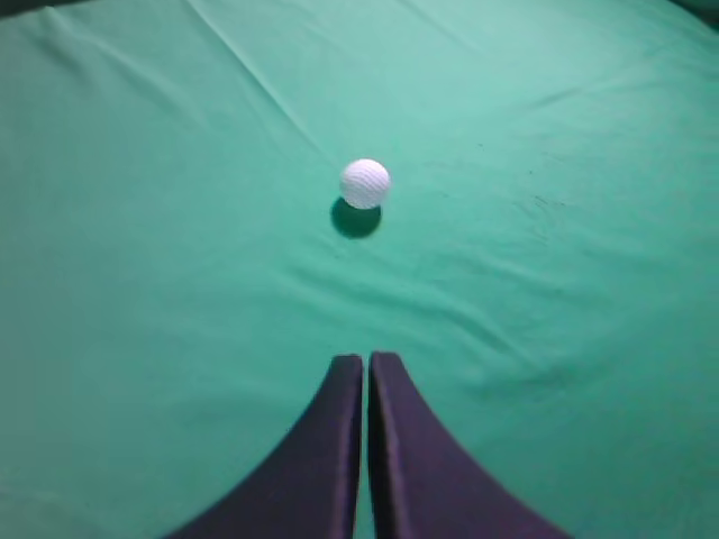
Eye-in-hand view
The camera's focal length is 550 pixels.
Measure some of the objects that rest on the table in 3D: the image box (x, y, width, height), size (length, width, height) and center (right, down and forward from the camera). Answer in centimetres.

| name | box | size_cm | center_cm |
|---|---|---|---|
| white golf ball | [342, 158, 49, 52] | [3.6, 2.2, 4.3] | [0.4, -6.2, 43.2] |

